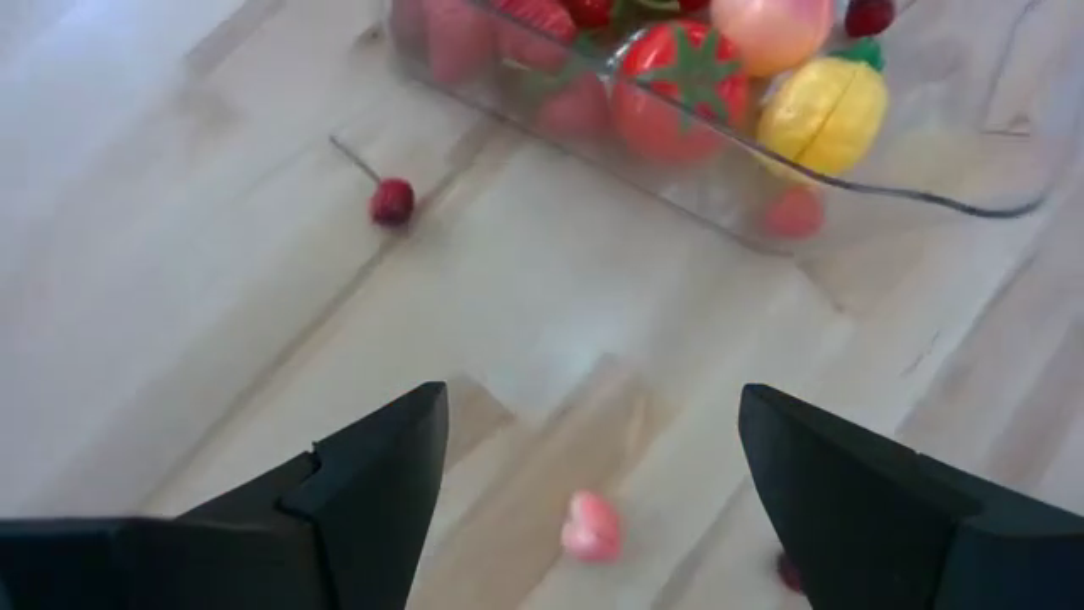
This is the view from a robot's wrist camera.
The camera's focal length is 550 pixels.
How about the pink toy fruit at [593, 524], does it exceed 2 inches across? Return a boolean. False
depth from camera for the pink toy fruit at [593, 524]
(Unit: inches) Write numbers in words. Nine inches.
